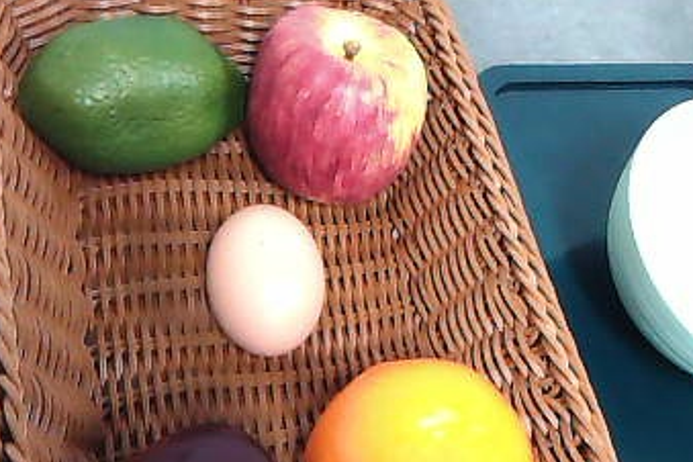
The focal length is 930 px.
the egg at [266, 279] width (real)	4 cm
the egg at [266, 279] camera depth	34 cm
